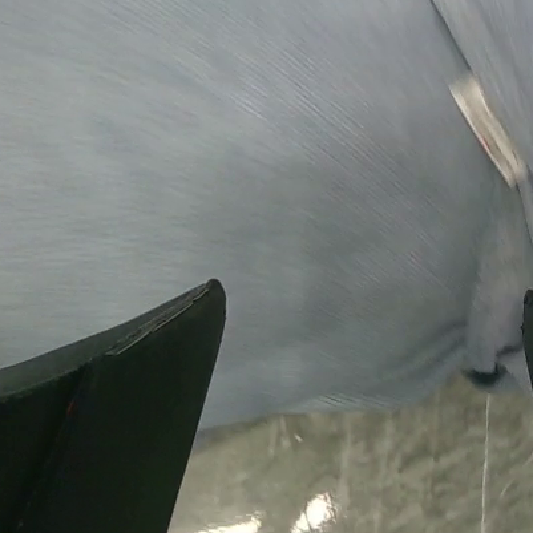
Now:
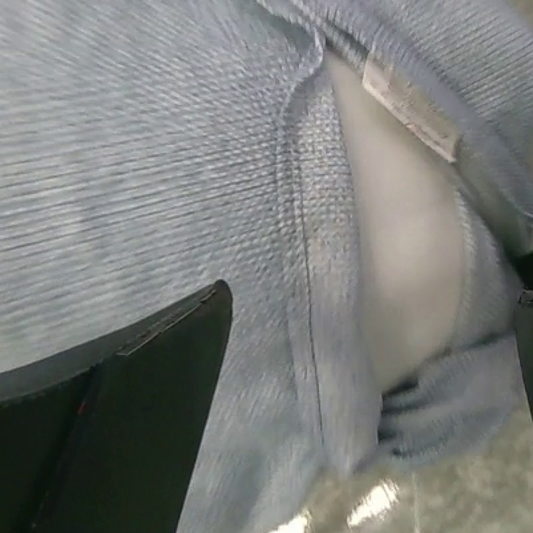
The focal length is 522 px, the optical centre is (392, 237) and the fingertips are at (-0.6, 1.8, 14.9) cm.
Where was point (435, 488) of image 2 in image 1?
[503, 432]
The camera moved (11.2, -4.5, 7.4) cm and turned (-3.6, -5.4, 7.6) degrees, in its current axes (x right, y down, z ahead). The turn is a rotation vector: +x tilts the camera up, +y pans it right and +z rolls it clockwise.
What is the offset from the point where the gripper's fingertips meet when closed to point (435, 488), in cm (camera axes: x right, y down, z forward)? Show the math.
Same point in image 1: (503, 432)
Lens distortion: small
Corrected for the turn = (503, 432) rotated by (3.6, 5.4, -7.6) degrees = (576, 381)
Shift in x = 576 − 435 = 141 px
Pixels from centre = 576 − 392 = 184 px
Depth = (focal length × move right − pixels from centre × move ahead) / shift = (522 × 11.2 − 184 × 7.4) / 141 = (5846.4 − 1361.6) / 141 = 4484.8 / 141 = 31.8 cm
Right of the camera = (x − centre x) × depth / focal length = (435 − 392) × 31.8 / 522 = 2.6 cm
Down from the camera = (y − centre y) × depth / focal length = (488 − 237) × 31.8 / 522 = 15.3 cm
Offset = (right, down, depth) − fingertips = (2.6, 15.3, 31.8) − (-0.6, 1.8, 14.9) = (3.2, 13.5, 16.9) cm
Would the fingertips close on that exact spot? no
